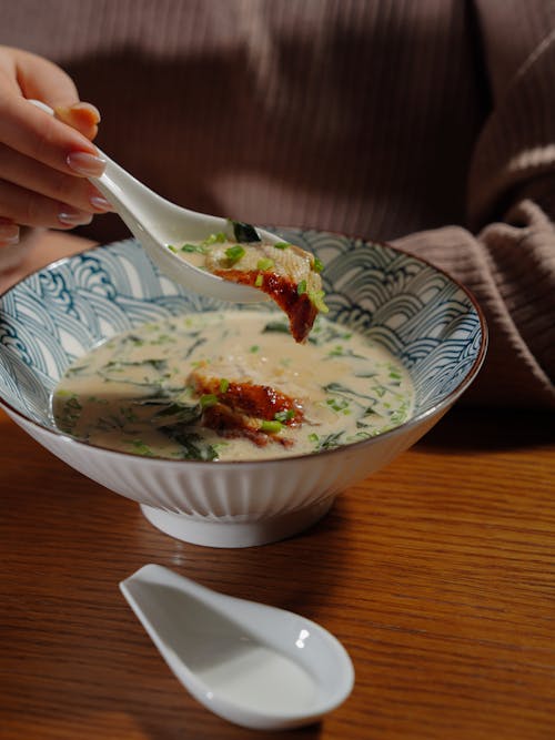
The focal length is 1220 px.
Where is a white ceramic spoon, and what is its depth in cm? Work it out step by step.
Location: (169, 231)
Endpoints: (31, 102), (258, 302)
Apparent size = sqrt((258 - 31)^2 + (302 - 102)^2) = 303 px
Actual size: about 12.6 cm
Depth = focal length * actual size / apparent size = 1220 * 12.6 / 303 = 50.7 cm
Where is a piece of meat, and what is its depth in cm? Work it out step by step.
Location: (245, 408)
Endpoints: (188, 383), (299, 425)
Apparent size = sqrt((299 - 188)^2 + (425 - 383)^2) = 119 px
Actual size: about 4.8 cm
Depth = focal length * actual size / apparent size = 1220 * 4.8 / 119 = 49.2 cm
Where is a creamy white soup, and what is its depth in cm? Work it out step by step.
Location: (232, 387)
Endpoints: (52, 397), (412, 387)
Apparent size = sqrt((412 - 52)^2 + (397 - 387)^2) = 360 px
Actual size: about 15.2 cm
Depth = focal length * actual size / apparent size = 1220 * 15.2 / 360 = 51.5 cm
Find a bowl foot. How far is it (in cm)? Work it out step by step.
Location: (234, 528)
Endpoints: (154, 526), (328, 510)
Apparent size = sqrt((328 - 154)^2 + (526 - 510)^2) = 175 px
Actual size: about 6.6 cm
Depth = focal length * actual size / apparent size = 1220 * 6.6 / 175 = 46.0 cm
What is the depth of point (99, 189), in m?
0.49
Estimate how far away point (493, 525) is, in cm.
47.8
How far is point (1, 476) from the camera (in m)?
0.51
